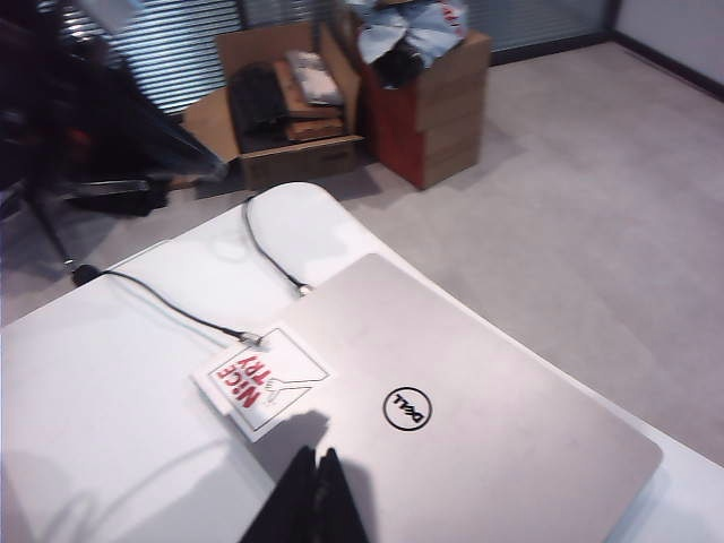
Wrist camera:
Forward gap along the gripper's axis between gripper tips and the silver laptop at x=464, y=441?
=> Close to 21.3 centimeters.
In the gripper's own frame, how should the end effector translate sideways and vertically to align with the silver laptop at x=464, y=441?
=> The gripper should go 7.9 centimeters to the right and 24.3 centimeters down.
